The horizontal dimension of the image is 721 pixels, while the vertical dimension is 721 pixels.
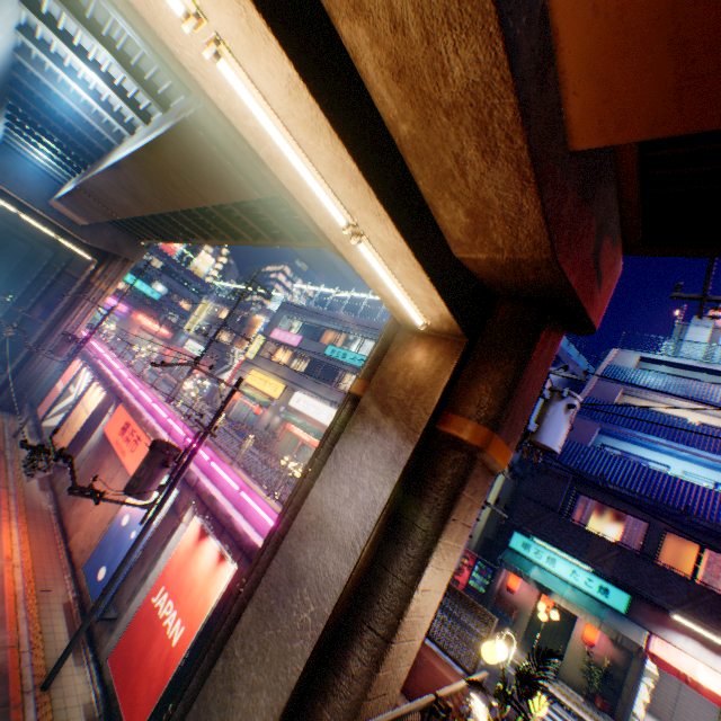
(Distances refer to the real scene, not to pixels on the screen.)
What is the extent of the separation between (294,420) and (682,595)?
70.9ft

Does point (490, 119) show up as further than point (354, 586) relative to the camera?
No

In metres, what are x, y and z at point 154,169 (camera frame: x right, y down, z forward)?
(-5.96, -5.54, 10.45)

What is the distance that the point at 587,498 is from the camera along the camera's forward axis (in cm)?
1599

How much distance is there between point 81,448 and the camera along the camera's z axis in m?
19.8

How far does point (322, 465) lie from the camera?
23.9 ft

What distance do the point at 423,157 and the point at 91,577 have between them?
16.4 meters

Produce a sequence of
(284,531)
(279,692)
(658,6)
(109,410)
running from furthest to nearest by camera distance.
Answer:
(109,410) > (284,531) > (279,692) > (658,6)

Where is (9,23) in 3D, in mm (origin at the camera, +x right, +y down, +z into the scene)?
(-8959, -8614, 9203)

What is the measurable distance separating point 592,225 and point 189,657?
1336 centimetres

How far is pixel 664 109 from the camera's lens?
3324mm

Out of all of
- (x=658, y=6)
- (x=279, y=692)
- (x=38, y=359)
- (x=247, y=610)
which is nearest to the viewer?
(x=658, y=6)

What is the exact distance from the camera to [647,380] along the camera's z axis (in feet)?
64.0

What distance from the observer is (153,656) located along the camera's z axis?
370 inches

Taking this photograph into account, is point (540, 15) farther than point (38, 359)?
No

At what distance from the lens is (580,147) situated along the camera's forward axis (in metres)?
3.98

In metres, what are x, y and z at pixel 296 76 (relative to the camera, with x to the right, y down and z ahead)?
(-0.57, -2.53, 3.20)

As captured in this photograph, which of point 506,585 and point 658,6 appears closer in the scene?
point 658,6

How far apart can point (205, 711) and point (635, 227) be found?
34.8 feet

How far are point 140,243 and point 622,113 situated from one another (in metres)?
32.8

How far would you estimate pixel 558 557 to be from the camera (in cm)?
1505

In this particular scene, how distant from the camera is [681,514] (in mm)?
12469

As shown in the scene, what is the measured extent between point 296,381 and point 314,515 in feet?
78.2
